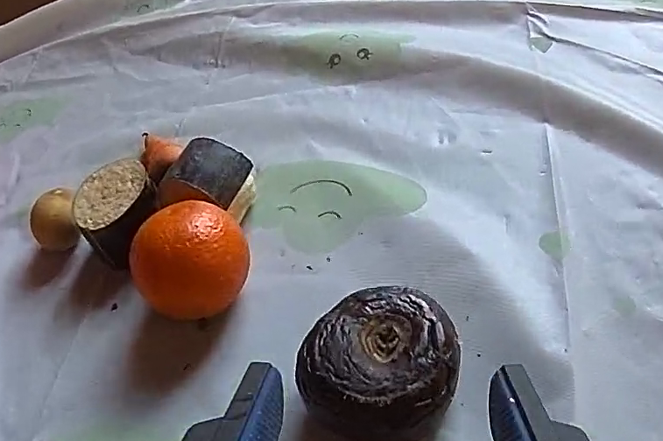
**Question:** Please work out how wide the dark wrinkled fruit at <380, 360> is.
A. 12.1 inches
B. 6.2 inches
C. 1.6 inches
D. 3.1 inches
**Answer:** C.

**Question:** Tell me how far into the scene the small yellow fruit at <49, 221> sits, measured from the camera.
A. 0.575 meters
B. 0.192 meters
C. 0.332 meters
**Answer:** B.

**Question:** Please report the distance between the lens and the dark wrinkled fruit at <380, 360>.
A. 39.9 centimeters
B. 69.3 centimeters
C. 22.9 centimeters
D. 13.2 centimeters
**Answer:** D.

